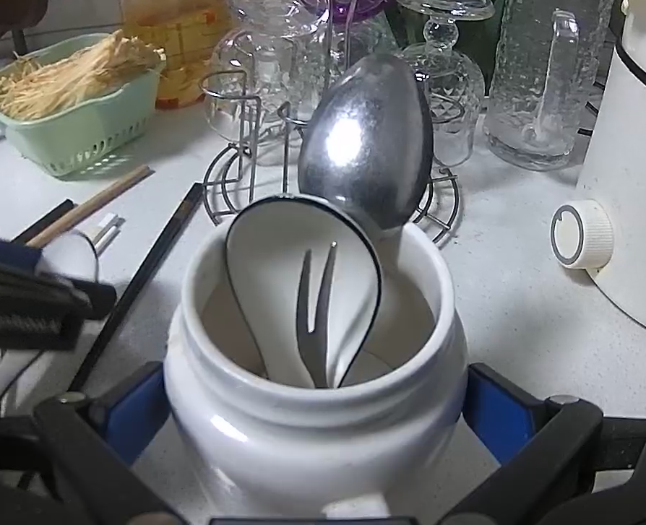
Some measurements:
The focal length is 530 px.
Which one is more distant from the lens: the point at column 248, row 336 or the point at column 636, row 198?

point at column 636, row 198

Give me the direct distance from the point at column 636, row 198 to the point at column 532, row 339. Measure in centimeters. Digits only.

9.4

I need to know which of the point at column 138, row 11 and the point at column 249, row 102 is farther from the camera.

point at column 138, row 11

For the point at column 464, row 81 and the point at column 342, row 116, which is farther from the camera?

point at column 464, row 81

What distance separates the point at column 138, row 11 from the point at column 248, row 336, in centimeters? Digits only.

37.4

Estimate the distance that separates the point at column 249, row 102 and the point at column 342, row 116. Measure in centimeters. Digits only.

21.3

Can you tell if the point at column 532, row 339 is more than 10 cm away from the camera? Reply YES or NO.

YES

